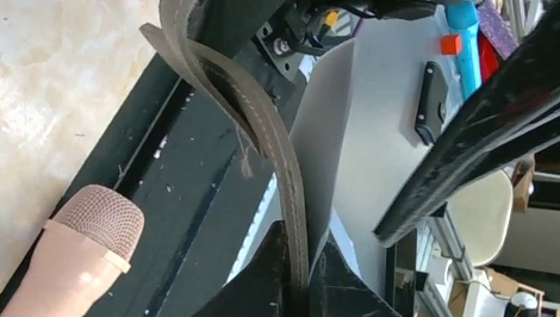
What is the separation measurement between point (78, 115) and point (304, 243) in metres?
0.23

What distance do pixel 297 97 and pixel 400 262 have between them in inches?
13.52

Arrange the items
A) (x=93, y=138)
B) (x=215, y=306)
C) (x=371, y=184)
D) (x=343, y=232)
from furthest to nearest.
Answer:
(x=371, y=184) > (x=343, y=232) > (x=93, y=138) > (x=215, y=306)

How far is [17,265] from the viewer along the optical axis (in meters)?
0.27

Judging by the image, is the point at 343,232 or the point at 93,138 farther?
the point at 343,232

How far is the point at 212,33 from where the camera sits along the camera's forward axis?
16.3cm

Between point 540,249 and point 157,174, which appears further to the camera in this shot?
point 540,249

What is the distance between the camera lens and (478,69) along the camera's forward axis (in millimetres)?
878

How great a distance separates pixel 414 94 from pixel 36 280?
0.58m

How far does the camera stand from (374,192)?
24.67 inches

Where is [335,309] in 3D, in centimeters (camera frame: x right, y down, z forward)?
(0.9, 2.5, 8.4)

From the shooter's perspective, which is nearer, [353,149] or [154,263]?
[154,263]

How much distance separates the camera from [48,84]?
276mm

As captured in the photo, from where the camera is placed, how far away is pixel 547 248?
13.656ft

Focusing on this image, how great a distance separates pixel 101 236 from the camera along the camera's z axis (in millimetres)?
267

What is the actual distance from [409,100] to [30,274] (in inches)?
21.78

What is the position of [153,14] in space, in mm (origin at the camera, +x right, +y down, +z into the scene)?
(-80, -91, 332)

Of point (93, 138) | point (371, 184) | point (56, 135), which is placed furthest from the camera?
point (371, 184)

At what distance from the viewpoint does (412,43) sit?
704 mm

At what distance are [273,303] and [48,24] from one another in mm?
242

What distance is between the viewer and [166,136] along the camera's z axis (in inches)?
13.67

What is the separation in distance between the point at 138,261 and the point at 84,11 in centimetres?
15.4

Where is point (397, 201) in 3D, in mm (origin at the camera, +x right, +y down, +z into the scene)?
(31, 11, 134)
